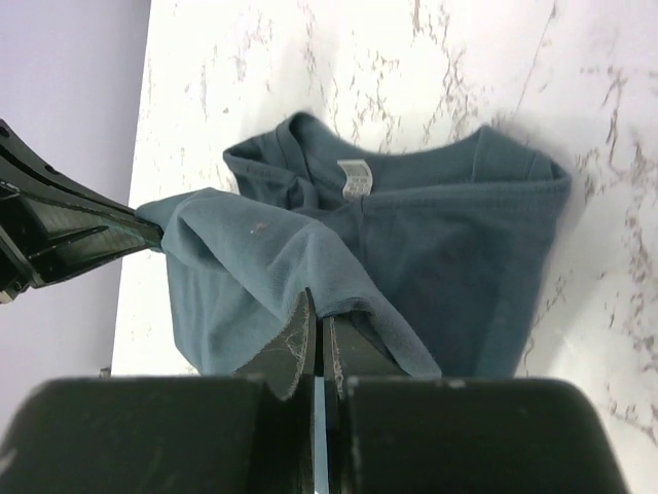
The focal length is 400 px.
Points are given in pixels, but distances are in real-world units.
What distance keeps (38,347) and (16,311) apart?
0.085 m

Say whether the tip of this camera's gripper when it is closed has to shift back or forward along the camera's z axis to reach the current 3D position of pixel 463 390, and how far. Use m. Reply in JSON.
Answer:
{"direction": "back", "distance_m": 0.116}

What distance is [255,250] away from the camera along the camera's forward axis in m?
0.180

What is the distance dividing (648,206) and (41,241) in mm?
327

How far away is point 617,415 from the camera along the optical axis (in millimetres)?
158

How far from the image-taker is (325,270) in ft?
0.456

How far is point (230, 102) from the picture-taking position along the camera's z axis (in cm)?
39.4

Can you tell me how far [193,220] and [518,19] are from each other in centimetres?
19.2

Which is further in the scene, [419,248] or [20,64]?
[20,64]

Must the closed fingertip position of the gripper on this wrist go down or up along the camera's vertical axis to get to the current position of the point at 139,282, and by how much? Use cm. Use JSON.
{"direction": "down", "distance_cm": 3.2}

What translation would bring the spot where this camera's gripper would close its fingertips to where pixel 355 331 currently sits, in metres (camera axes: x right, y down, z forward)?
(0.009, 0.001, -0.045)

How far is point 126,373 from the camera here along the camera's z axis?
2.185 ft

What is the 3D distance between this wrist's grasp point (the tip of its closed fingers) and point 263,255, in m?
0.041

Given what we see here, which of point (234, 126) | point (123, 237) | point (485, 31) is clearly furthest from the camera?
point (234, 126)

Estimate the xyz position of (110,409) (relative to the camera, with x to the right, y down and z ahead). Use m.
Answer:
(-0.018, 0.013, 0.032)

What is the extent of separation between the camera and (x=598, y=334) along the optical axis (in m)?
0.162

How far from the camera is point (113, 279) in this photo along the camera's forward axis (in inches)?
29.33

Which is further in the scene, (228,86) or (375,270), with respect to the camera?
(228,86)

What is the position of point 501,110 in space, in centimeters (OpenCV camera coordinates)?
(8.4, -6.6, 19.3)

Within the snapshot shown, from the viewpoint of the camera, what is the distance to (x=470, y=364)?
194mm

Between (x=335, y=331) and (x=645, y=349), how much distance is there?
0.424ft

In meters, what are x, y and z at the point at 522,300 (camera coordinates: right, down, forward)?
(0.087, 0.023, 0.178)

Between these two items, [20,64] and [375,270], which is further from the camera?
[20,64]

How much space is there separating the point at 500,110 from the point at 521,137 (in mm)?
18

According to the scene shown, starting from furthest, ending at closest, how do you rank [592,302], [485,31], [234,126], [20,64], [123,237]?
[20,64] → [234,126] → [123,237] → [485,31] → [592,302]

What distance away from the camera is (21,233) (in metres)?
0.249

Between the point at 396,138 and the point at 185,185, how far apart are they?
315 mm
